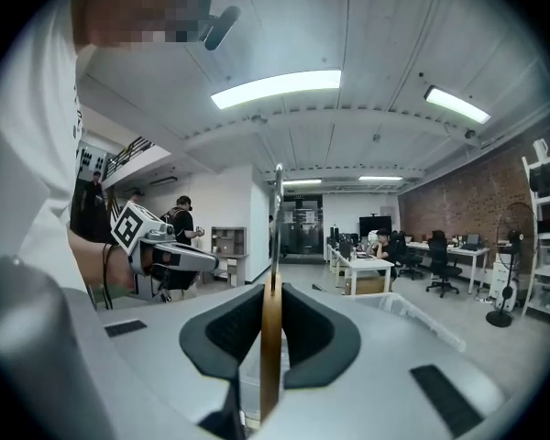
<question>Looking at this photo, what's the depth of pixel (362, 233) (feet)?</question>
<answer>14.4</answer>
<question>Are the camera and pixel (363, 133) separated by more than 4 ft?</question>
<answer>yep</answer>
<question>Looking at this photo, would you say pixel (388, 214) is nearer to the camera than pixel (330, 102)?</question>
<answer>nope</answer>
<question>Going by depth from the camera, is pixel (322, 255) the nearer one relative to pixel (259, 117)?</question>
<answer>nope</answer>
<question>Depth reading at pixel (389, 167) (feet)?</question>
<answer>9.9</answer>
